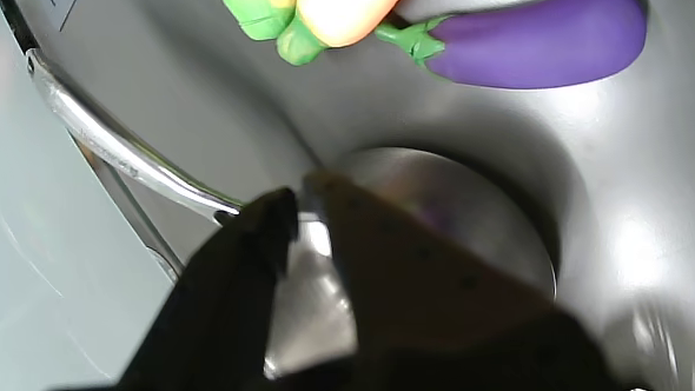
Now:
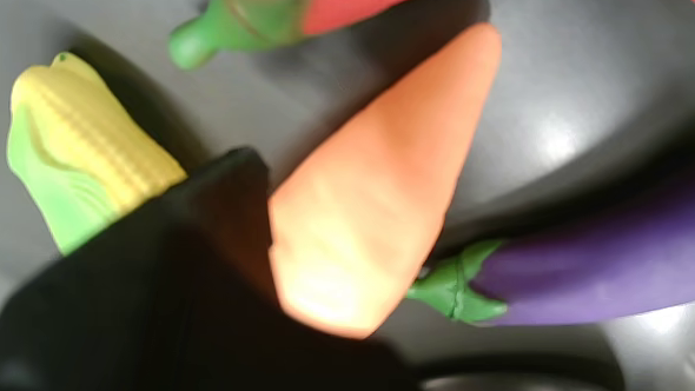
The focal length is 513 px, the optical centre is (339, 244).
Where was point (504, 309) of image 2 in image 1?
[443, 47]
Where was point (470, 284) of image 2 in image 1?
[427, 32]
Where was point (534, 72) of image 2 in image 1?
out of view
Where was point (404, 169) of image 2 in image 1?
out of view
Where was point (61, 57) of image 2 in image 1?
out of view
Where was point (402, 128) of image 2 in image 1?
out of view
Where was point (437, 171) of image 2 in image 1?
out of view
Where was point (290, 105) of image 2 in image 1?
out of view
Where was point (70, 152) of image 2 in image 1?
out of view
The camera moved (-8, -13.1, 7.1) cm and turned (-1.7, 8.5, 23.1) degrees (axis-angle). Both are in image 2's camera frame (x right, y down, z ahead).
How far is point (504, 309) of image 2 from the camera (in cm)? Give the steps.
Same point in image 1: (443, 47)
Lens distortion: too large to triangulate
Estimated depth ~ 16.1 cm
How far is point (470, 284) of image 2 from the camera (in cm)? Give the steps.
Same point in image 1: (427, 32)
Lens distortion: too large to triangulate
Estimated depth ~ 16.5 cm
